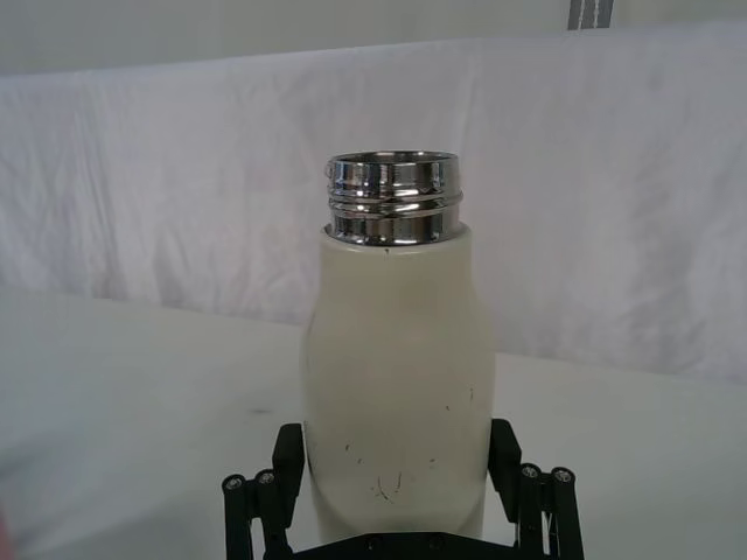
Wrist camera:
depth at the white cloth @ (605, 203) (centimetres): 46.1
